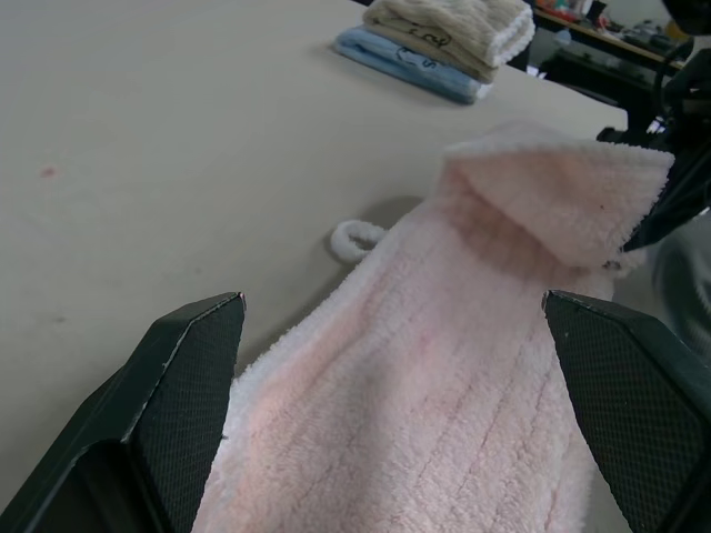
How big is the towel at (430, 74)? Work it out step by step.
True size ~ 17.0 cm
Edge pixels: (339, 36), (481, 96)
Size in the image = sqrt((481 - 339)**2 + (96 - 36)**2) = 154 px
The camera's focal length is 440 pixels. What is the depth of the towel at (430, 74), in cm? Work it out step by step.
Depth = focal length * true size / size in the image = 440 * 17.0 / 154 = 48.6 cm
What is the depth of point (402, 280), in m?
0.18
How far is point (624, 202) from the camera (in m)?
0.18
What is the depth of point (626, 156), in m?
0.17
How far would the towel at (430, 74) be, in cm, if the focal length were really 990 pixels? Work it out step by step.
Depth = focal length * true size / size in the image = 990 * 17.0 / 154 = 109.3 cm
